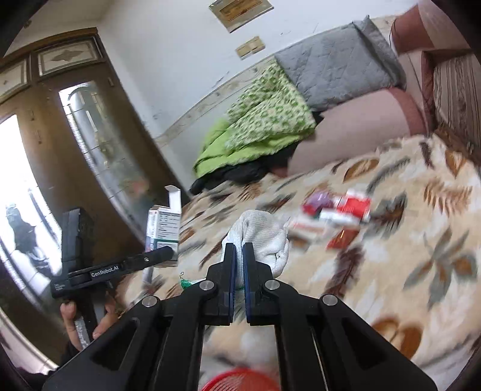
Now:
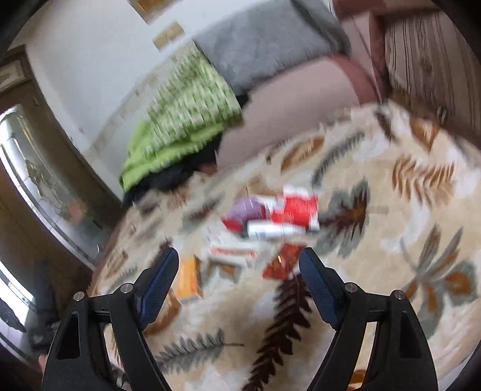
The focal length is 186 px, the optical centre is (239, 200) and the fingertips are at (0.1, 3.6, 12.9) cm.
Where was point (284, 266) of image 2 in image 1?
[344, 241]
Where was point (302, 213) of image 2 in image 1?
[359, 209]
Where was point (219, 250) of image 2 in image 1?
[299, 225]
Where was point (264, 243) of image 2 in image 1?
[330, 226]
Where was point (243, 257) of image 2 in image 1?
[314, 233]
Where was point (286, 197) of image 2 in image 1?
[348, 197]
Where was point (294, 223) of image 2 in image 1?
[352, 215]
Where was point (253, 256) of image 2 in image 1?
[322, 233]
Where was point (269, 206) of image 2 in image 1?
[335, 201]
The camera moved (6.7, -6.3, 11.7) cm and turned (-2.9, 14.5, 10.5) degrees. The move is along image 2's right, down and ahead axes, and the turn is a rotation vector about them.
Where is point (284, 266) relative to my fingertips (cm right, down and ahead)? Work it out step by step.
Match in image 1: (344, 241)
Lens distortion: large, but it has little effect on this depth
With the camera's turn undone = (344, 241) rotated by (2.9, -14.5, -10.5) degrees = (292, 214)
Shift in y = 214 - 266 = -52 px
Pixels from centre = 214 - 200 = 14 px
Depth = (focal length × move down - pixels from centre × move ahead) / shift = (186 × (-6.3) - 14 × 11.7) / (-52) = (-1171.8 - 163.8) / (-52) = -1335.6 / (-52) = 25.7 cm
Right of the camera ≈ 6.7 cm
Down from the camera ≈ 9.9 cm
Offset = (right, down, depth) - fingertips = (6.7, 9.9, 25.7) - (0.1, 3.6, 12.9) = (6.6, 6.3, 12.8) cm
Would the fingertips close on that exact spot? no
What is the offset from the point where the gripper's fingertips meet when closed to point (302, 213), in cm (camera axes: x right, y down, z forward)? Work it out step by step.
Match in image 1: (359, 209)
Lens distortion: too large to triangulate
Estimated depth ≈ 29.7 cm
Right of the camera ≈ 10.6 cm
Down from the camera ≈ 2.3 cm
Offset = (right, down, depth) - fingertips = (10.6, 2.3, 29.7) - (0.1, 3.6, 12.9) = (10.5, -1.3, 16.8) cm
Would the fingertips close on that exact spot? no
